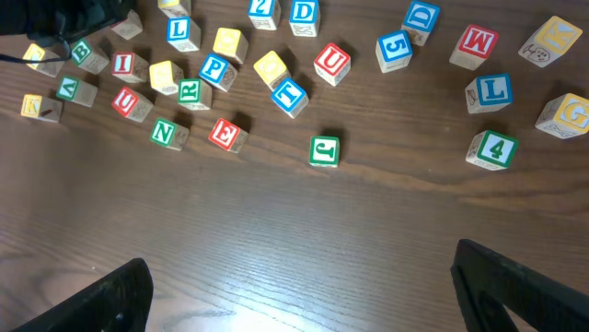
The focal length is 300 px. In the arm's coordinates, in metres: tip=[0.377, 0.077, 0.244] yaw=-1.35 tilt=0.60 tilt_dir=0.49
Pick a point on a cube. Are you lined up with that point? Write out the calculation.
Cube: at (563, 120)
Where the gripper would land if it went straight down: (332, 227)
Offset right in the image ≈ 0.220 m
Offset up in the image ≈ 0.104 m
Image right, in the arm's axes = (cos(yaw), sin(yaw)) = (cos(-1.35), sin(-1.35)) = (0.219, -0.976)
Image up, in the arm's axes = (-sin(yaw), cos(yaw)) = (0.976, 0.219)
Move = offset right · image right + offset up · image up = 0.220 · (0.219, -0.976) + 0.104 · (0.976, 0.219) = (0.150, -0.192) m
Goal = tip + move = (0.377, 0.077) + (0.150, -0.192) = (0.527, -0.115) m
Length of the move = √(0.150² + (-0.192)²) = 0.244 m
Lined up (within 0.02 m)? 0.244 ≥ 0.02, so no
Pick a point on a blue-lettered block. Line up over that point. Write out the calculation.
Blue-lettered block: at (217, 73)
Where the gripper would land if it went straight down: (332, 227)
Offset right in the image ≈ -0.130 m
Offset up in the image ≈ 0.179 m
Image right, in the arm's axes = (cos(yaw), sin(yaw)) = (cos(-1.35), sin(-1.35)) = (0.219, -0.976)
Image up, in the arm's axes = (-sin(yaw), cos(yaw)) = (0.976, 0.219)
Move = offset right · image right + offset up · image up = -0.130 · (0.219, -0.976) + 0.179 · (0.976, 0.219) = (0.146, 0.166) m
Goal = tip + move = (0.377, 0.077) + (0.146, 0.166) = (0.523, 0.243) m
Length of the move = √(0.146² + 0.166²) = 0.221 m
Already lined up (within 0.02 m)? 0.221 ≥ 0.02, so no
